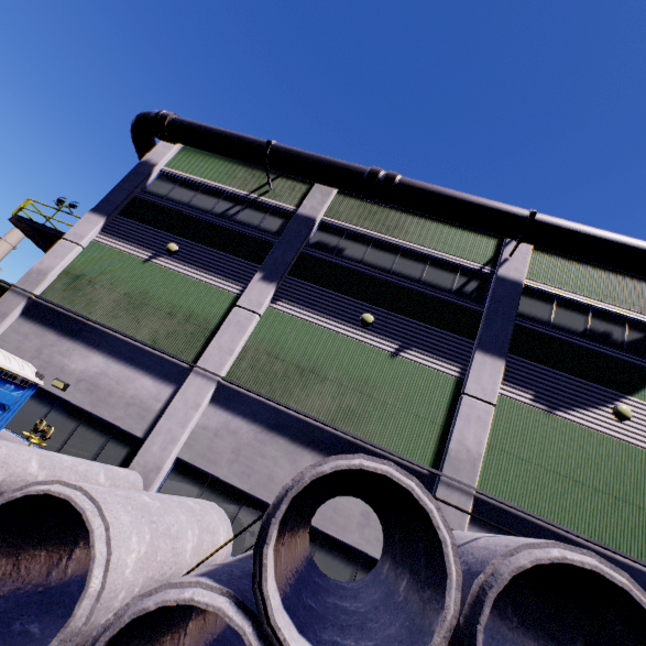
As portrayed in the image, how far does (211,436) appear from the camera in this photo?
1037 centimetres

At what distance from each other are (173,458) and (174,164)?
1312 cm

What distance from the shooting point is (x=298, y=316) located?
40.3ft

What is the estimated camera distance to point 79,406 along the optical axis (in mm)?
11041

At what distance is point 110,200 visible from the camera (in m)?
15.1

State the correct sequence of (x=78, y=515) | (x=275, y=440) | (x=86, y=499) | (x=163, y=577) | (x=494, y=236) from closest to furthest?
1. (x=86, y=499)
2. (x=163, y=577)
3. (x=78, y=515)
4. (x=275, y=440)
5. (x=494, y=236)

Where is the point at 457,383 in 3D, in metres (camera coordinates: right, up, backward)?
(4.18, -1.89, -10.87)

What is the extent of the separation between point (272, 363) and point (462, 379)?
606 centimetres

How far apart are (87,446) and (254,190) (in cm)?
1136

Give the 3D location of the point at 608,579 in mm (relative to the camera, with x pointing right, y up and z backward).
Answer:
(2724, -2451, -3250)

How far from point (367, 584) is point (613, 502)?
7.24 m

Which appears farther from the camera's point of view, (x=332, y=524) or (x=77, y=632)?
(x=332, y=524)

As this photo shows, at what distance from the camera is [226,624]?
697cm

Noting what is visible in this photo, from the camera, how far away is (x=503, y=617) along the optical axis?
6043 millimetres

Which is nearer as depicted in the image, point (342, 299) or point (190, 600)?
point (190, 600)

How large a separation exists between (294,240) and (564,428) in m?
10.9

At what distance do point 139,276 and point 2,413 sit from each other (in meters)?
5.86

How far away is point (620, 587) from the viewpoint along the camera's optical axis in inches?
127

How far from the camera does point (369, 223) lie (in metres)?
14.3

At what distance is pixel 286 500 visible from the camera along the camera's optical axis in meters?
3.66

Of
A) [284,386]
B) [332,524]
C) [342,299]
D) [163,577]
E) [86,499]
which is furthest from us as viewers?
[342,299]

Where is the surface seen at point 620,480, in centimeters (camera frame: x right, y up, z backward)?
(809, -429, -935)

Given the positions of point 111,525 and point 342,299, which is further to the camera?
point 342,299
